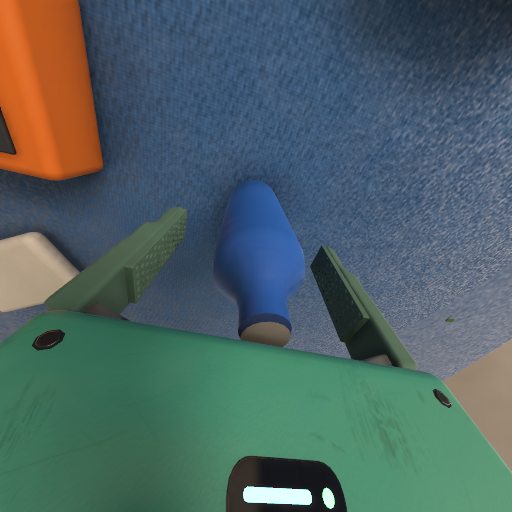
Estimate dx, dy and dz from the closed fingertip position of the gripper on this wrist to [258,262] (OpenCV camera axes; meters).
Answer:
(0.002, 0.015, -0.058)

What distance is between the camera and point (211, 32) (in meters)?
0.141

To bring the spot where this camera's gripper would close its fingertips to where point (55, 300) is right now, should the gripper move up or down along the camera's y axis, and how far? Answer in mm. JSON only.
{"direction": "down", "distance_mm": 25}

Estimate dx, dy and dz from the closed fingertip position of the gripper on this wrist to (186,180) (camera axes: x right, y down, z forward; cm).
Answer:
(-7.2, -6.8, 5.1)

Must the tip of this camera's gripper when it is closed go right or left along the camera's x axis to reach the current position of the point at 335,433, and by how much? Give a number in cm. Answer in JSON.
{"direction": "right", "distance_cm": 1.7}

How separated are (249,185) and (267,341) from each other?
0.477 feet

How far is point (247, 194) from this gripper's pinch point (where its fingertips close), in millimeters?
39

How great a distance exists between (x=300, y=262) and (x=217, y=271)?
1.75 inches

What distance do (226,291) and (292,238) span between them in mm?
45

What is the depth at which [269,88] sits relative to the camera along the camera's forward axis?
16.0 centimetres

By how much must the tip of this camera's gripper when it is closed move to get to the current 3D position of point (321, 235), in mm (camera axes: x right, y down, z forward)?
(86, -15, 95)

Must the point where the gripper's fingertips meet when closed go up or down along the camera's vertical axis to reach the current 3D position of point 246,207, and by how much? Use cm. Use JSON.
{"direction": "up", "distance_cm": 2.0}

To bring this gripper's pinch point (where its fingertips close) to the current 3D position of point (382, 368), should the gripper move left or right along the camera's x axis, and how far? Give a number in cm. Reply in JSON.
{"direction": "right", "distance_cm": 3.7}

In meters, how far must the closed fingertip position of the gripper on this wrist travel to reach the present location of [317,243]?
0.131

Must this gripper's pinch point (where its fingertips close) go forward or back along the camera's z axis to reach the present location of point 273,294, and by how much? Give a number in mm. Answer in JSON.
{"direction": "back", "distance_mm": 66}

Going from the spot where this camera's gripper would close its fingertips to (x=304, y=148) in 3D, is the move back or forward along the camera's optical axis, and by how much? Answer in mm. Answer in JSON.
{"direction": "forward", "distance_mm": 41}

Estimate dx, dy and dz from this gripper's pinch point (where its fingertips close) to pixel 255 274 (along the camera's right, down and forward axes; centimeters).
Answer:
(0.1, 2.1, -6.0)

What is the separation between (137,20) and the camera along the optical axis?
136 millimetres

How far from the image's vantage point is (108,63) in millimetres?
147

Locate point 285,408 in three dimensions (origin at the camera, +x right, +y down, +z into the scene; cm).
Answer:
(0.6, 3.1, 3.8)
